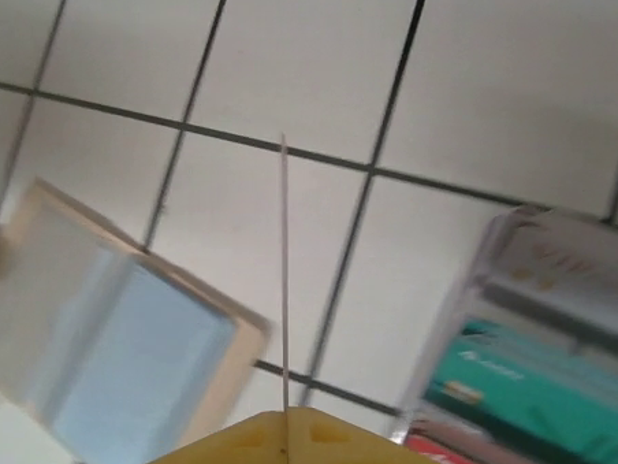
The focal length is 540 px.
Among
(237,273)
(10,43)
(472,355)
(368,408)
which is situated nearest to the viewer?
(472,355)

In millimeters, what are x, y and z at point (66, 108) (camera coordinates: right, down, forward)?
(-135, -68, 292)

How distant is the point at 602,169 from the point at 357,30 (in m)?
0.124

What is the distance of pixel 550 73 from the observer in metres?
0.237

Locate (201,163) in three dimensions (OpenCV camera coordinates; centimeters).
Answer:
(-5.4, -3.4, 26.9)

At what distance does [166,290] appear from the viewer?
0.260 meters

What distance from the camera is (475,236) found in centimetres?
23.5

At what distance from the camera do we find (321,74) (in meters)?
0.261

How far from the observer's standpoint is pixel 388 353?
236mm

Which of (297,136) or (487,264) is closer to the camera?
(487,264)

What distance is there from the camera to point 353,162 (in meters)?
0.251

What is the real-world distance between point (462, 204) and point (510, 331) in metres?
0.081

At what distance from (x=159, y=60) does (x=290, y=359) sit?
16.9cm

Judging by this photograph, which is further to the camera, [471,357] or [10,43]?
[10,43]

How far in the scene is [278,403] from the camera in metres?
0.244

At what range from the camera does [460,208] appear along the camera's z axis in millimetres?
238

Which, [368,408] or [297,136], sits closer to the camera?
[368,408]

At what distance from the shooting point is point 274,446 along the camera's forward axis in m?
0.075

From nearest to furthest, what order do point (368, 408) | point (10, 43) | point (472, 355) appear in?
point (472, 355)
point (368, 408)
point (10, 43)

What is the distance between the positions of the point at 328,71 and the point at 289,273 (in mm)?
98

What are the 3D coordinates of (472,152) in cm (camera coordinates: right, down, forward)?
(7.1, -3.4, 24.0)

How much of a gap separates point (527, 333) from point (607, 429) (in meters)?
0.036

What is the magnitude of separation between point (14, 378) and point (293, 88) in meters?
0.205
